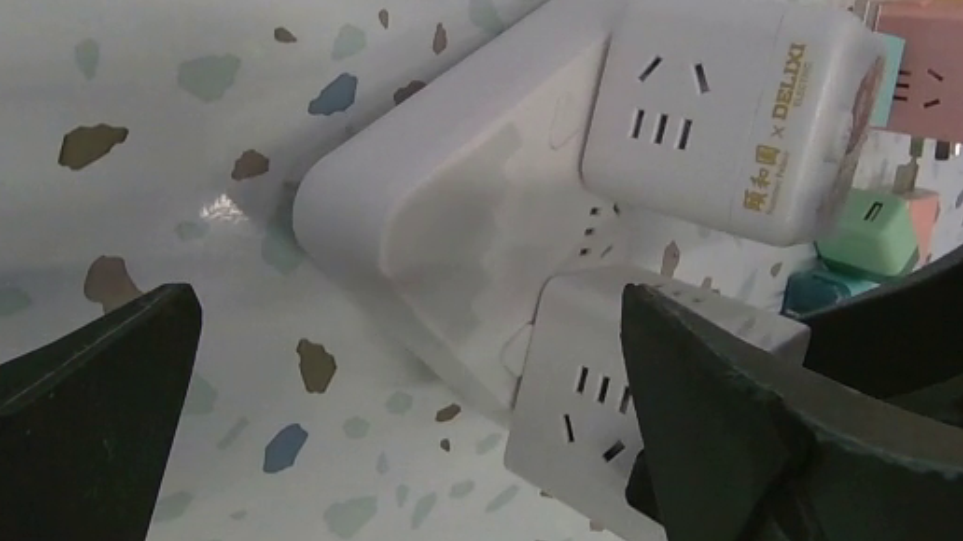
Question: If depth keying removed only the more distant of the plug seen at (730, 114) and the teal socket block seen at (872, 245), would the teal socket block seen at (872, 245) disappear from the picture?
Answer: Yes.

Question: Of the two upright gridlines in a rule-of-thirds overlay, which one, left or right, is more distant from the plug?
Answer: Left.

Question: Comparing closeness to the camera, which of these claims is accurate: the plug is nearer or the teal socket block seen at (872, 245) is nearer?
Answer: The plug is nearer.

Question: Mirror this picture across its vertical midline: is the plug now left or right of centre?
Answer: Left.

